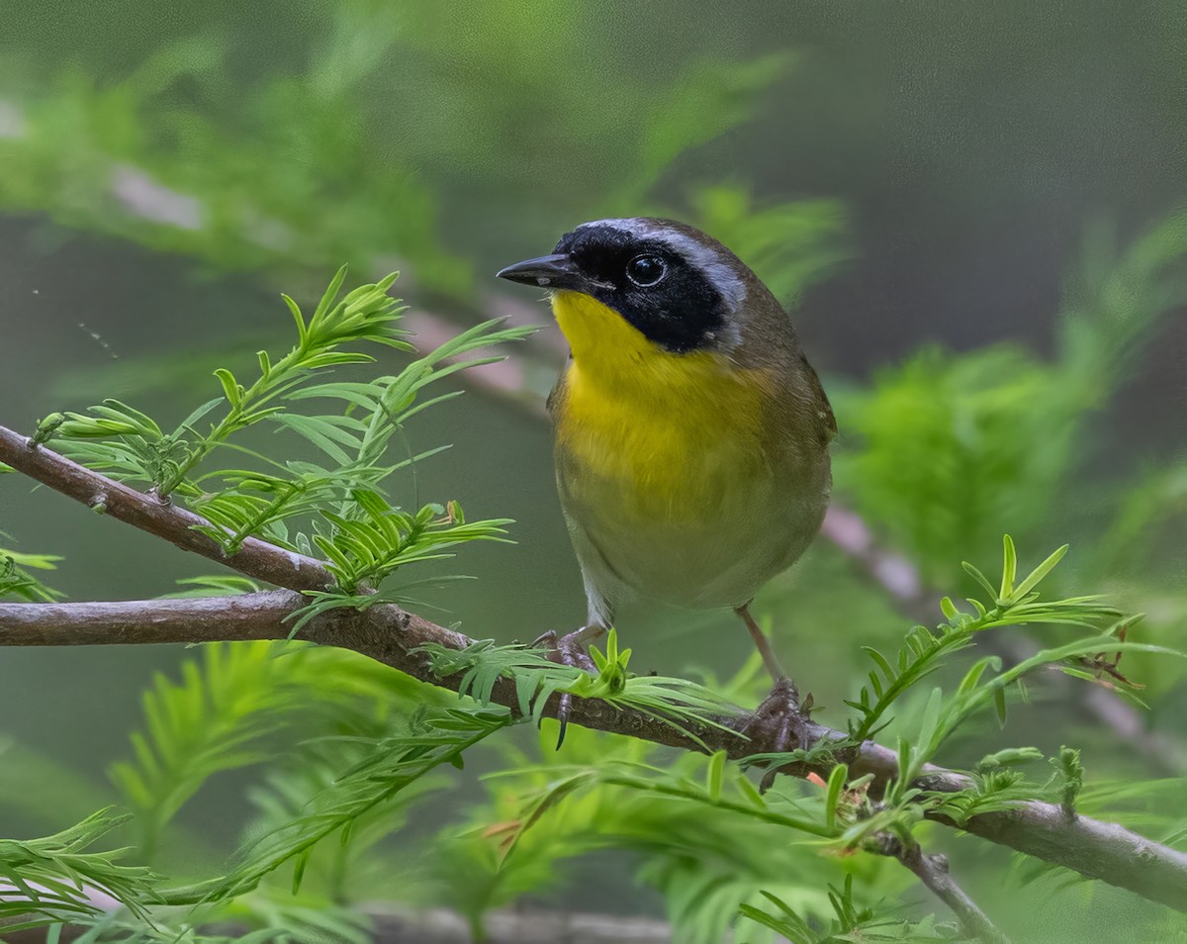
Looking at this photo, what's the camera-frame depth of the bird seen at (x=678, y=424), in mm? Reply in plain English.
Roughly 222 mm from the viewpoint.
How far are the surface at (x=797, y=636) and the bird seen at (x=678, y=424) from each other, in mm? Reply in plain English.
Just about 65 mm.
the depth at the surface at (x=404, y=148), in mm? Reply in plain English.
I'd estimate 293 mm.
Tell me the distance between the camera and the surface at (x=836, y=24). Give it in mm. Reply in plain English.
About 288 mm.
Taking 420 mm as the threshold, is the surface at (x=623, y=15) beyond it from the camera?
no
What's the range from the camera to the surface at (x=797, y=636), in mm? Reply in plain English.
Around 275 mm.
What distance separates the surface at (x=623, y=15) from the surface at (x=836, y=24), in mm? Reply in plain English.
Close to 37 mm.
